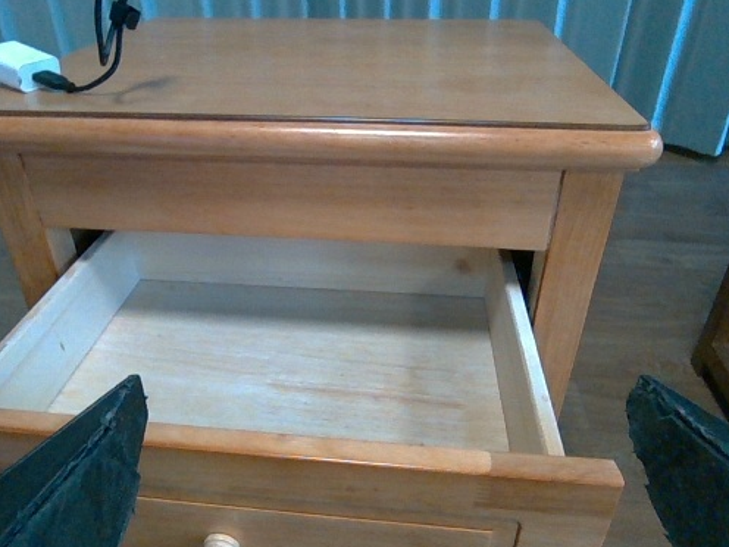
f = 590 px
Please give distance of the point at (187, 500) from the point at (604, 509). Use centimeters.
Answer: The point at (187, 500) and the point at (604, 509) are 19.5 centimeters apart.
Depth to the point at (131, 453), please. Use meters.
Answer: The point at (131, 453) is at a depth of 0.094 meters.
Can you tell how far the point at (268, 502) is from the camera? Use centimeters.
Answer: From where the picture was taken, the point at (268, 502) is about 28.2 centimeters away.
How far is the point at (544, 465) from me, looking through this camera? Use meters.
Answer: Seen from the camera, the point at (544, 465) lies at a depth of 0.262 meters.
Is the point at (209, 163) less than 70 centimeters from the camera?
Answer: Yes.
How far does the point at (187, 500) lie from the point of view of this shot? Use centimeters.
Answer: From the viewpoint of this photo, the point at (187, 500) is 28.7 centimeters away.
